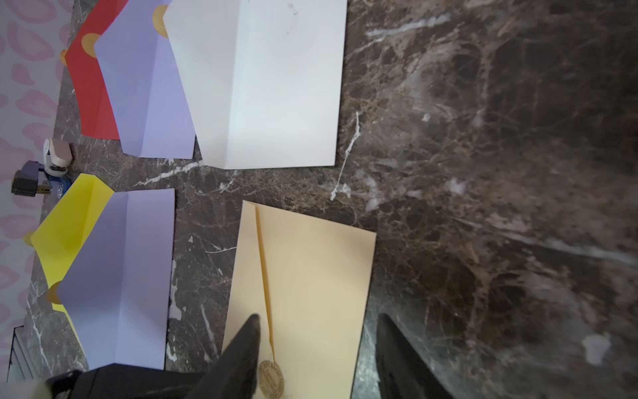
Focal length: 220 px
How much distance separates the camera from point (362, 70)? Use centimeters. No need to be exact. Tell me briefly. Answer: Relative to the camera, point (362, 70) sits at a depth of 14 centimeters.
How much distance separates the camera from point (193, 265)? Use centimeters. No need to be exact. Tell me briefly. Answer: Relative to the camera, point (193, 265) sits at a depth of 21 centimeters.
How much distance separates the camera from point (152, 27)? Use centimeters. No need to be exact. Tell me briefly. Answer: Relative to the camera, point (152, 27) sits at a depth of 28 centimeters.
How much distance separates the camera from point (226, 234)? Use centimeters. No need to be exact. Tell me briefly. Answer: Relative to the camera, point (226, 234) sits at a depth of 19 centimeters.
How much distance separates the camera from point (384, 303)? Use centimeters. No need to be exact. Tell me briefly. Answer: Relative to the camera, point (384, 303) sits at a depth of 13 centimeters.
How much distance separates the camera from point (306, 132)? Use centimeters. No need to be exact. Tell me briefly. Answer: Relative to the camera, point (306, 132) sits at a depth of 16 centimeters.
